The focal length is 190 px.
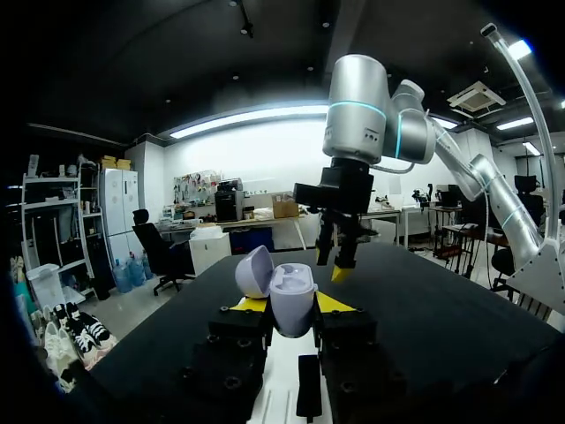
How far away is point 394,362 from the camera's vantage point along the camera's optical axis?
0.15m

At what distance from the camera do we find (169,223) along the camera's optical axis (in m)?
2.75

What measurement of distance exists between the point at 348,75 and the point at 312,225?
3015 millimetres

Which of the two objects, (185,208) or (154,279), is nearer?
(154,279)

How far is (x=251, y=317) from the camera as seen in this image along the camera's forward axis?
3.66 inches

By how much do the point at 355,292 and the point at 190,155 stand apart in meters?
3.87

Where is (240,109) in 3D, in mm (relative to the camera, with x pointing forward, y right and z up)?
(2695, -947, 1940)

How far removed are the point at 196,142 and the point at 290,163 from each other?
2.00 m

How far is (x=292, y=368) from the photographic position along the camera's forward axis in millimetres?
168

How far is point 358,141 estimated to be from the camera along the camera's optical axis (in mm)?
229

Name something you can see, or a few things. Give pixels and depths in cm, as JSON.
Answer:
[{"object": "case", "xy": [291, 299], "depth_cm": 11.0}]

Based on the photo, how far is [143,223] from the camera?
153.0 cm

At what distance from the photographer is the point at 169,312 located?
0.29 metres

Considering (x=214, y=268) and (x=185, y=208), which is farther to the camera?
(x=185, y=208)

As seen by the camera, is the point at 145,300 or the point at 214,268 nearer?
the point at 214,268

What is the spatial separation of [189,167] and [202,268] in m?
2.18

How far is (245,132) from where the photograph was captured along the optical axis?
10.163 ft

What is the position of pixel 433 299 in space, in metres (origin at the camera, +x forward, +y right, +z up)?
(0.260, 0.264, -0.146)
